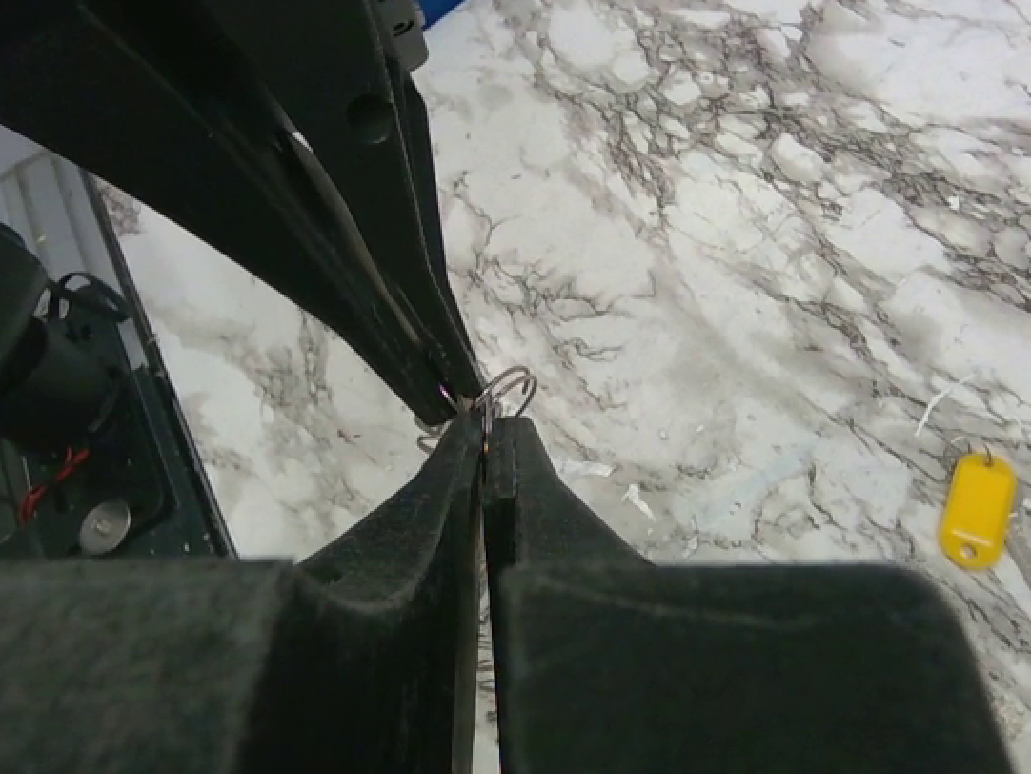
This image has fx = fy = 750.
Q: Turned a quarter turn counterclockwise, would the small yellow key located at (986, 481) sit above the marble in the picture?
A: yes
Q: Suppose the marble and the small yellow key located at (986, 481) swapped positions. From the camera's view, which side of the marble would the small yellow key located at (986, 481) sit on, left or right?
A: left
